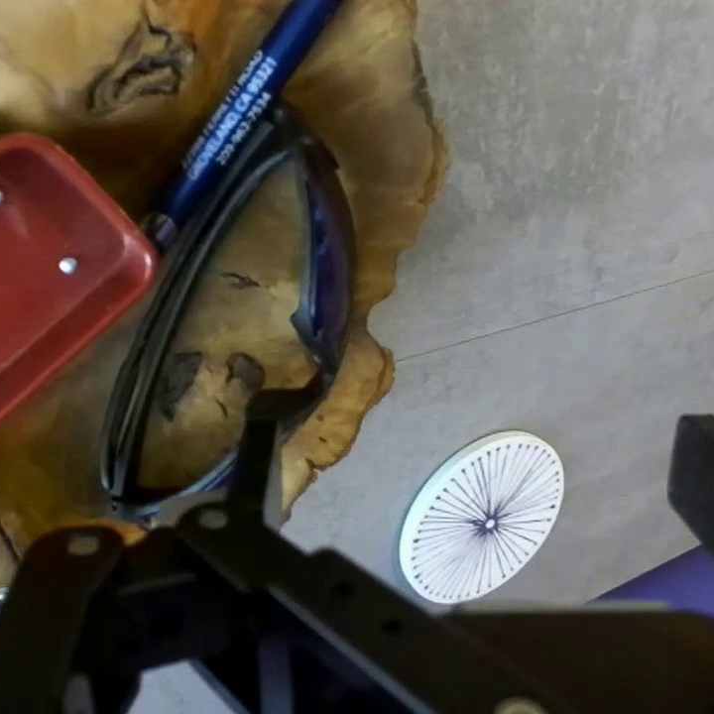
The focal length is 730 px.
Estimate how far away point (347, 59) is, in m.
0.20
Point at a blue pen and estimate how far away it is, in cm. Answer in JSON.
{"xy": [283, 51], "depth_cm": 19.1}
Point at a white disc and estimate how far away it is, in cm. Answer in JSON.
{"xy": [481, 517], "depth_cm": 37.6}
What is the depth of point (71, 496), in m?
0.23
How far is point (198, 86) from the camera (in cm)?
18.9
